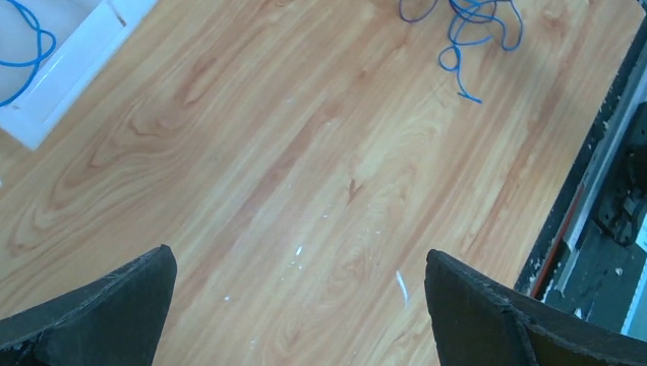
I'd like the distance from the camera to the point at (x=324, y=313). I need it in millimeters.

363

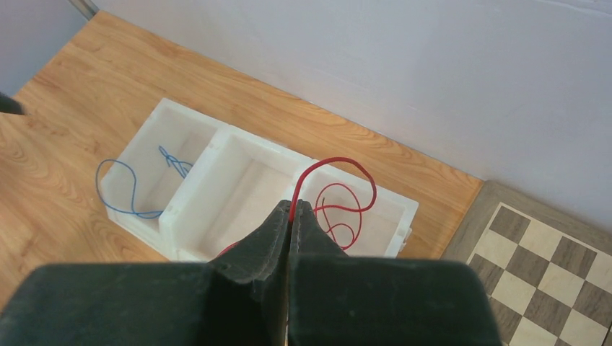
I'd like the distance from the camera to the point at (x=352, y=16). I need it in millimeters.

272

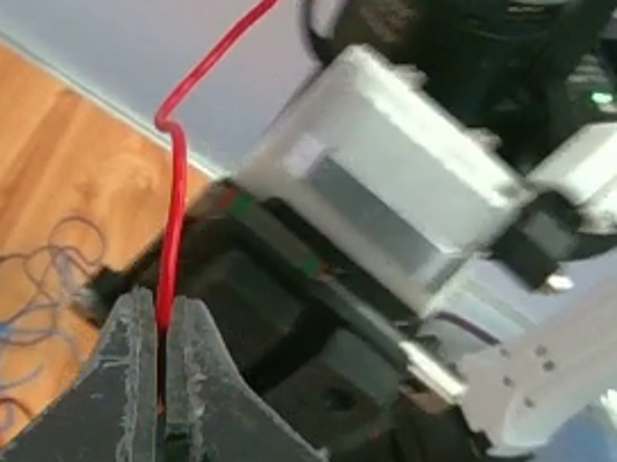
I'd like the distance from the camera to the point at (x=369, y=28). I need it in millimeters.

271

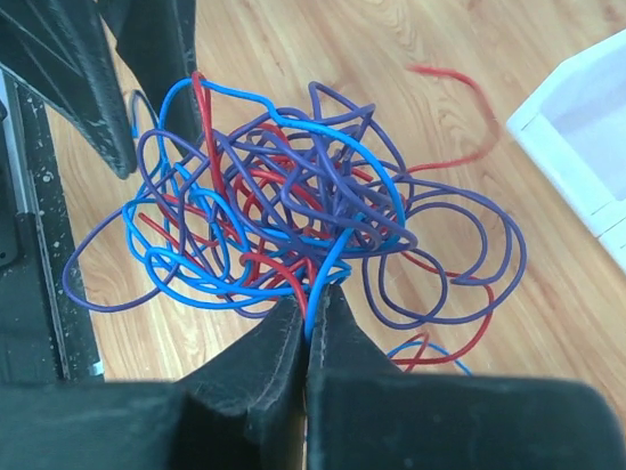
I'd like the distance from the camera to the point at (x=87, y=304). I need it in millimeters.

442

